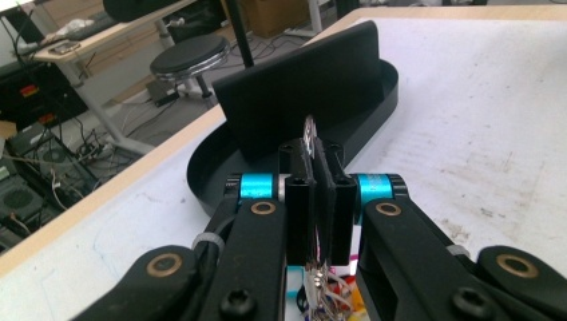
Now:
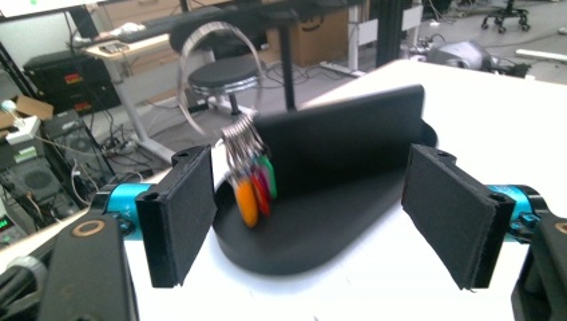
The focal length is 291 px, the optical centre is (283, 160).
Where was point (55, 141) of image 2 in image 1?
[26, 157]
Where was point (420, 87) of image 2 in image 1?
[371, 23]
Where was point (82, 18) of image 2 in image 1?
[21, 21]
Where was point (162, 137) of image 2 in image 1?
[138, 134]
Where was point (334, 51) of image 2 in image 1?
[297, 16]
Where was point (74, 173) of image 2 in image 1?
[54, 185]
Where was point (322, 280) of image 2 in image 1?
hidden
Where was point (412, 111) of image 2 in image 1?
[368, 51]
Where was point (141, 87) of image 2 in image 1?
[104, 86]
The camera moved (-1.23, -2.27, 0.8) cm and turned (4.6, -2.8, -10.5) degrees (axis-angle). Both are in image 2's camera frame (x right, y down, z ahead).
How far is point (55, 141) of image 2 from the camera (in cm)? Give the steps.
Same point in image 1: (26, 157)
Lens distortion: small
Without the rotation = (26, 157) rotated by (-4.6, 2.8, 10.5) degrees = (54, 136)
Shift in y = 136 - 141 = -5 px, too small to triangulate
Estimated depth ≈ 131.0 cm
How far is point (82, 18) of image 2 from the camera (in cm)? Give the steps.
Same point in image 1: (21, 21)
Lens distortion: small
Without the rotation = (21, 21) rotated by (-4.6, 2.8, 10.5) degrees = (80, 13)
Shift in y = 13 - 18 = -5 px, too small to triangulate
Estimated depth ≈ 135.3 cm
